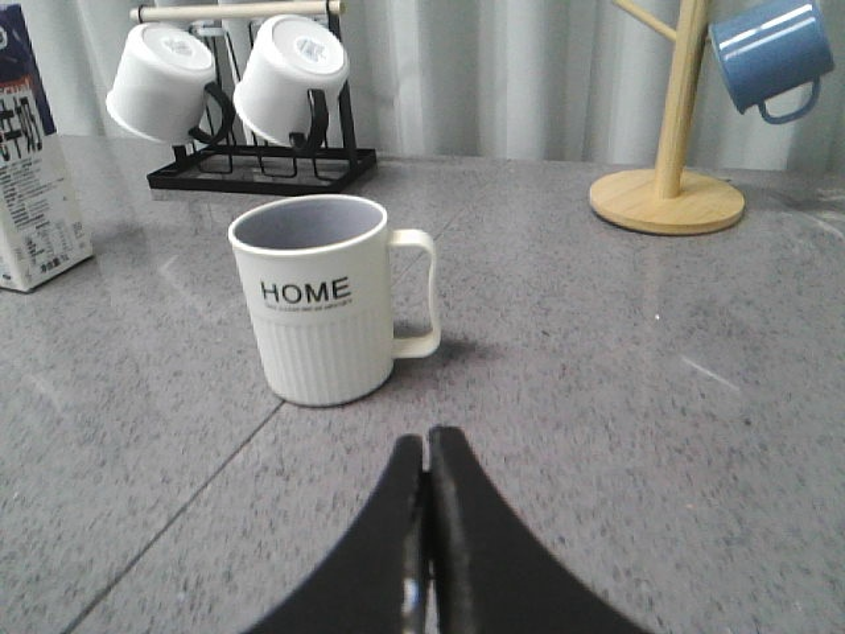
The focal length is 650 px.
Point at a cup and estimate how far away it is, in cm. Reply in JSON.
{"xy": [312, 258], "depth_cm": 30.9}
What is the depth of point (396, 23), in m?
0.732
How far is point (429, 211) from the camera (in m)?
0.610
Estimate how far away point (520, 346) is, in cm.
40.2
